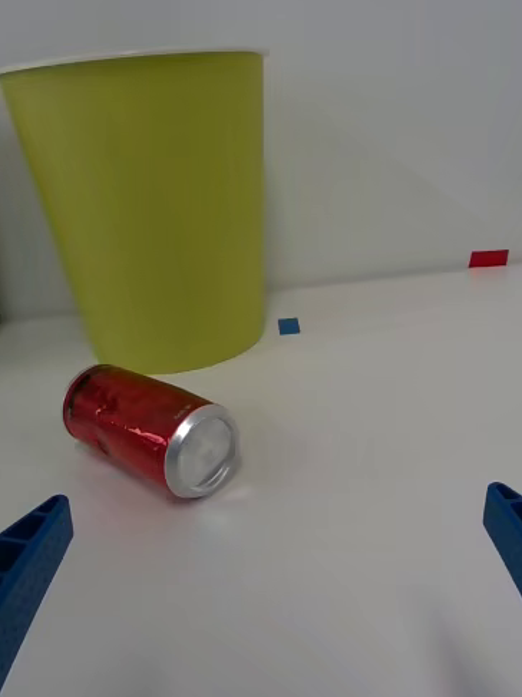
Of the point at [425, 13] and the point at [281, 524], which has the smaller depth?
point at [281, 524]

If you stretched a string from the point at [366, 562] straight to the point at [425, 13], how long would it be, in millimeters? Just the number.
491

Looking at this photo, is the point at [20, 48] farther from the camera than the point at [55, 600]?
Yes.

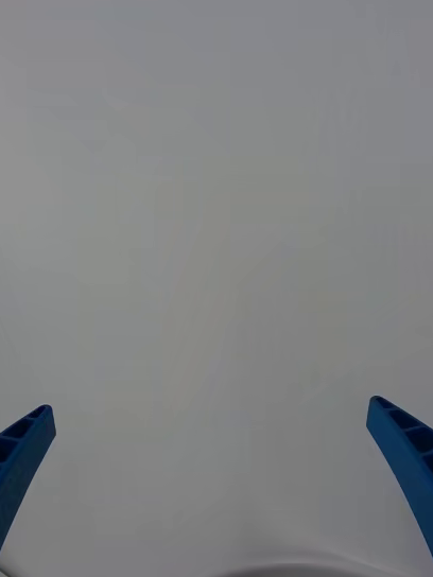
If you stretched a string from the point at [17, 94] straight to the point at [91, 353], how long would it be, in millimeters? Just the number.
203

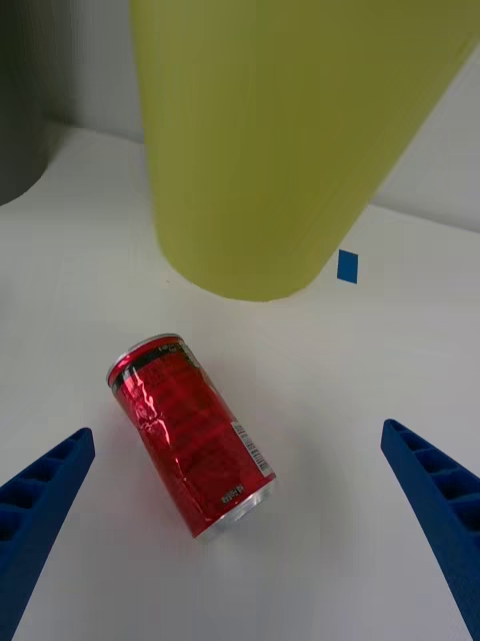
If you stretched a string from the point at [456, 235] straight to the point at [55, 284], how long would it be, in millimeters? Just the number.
395

